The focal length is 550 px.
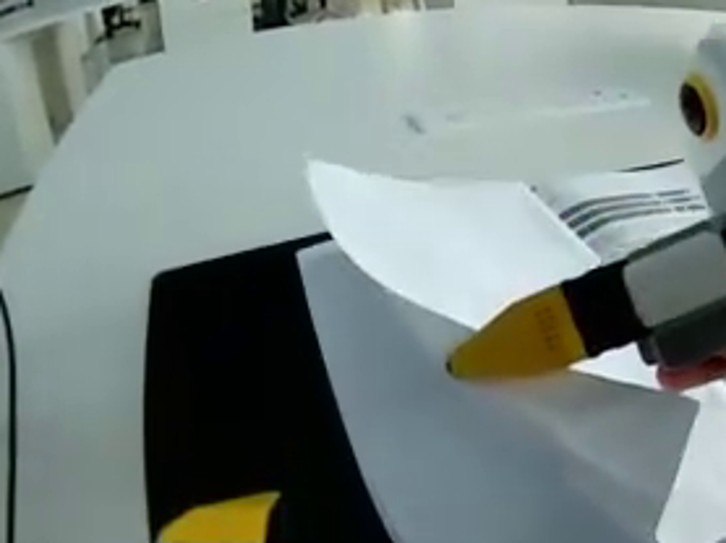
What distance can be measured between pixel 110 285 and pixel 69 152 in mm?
339

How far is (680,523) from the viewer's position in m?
0.191

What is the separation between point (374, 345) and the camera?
12.22 inches

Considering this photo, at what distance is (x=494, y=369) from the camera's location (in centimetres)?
17.6

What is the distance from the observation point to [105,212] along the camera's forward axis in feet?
1.582

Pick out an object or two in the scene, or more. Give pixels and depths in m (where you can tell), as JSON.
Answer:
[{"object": "raised sheet", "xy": [442, 236]}, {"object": "folder", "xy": [241, 403], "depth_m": 0.290}]

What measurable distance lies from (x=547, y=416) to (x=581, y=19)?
3.204ft

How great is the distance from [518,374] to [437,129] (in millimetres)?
412

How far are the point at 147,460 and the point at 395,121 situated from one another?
0.427 metres

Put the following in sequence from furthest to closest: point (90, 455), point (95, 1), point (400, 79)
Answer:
point (95, 1) → point (400, 79) → point (90, 455)

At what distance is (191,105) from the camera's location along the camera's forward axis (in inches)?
26.96

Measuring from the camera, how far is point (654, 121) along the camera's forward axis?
0.536 metres

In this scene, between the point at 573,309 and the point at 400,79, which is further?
the point at 400,79

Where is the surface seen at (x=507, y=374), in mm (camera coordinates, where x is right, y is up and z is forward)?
(46, -34, 173)

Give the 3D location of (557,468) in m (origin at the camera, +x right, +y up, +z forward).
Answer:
(0.084, -0.091, 0.228)

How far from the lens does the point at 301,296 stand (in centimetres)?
35.6

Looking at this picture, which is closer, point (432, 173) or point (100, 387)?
point (100, 387)

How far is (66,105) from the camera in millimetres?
2803
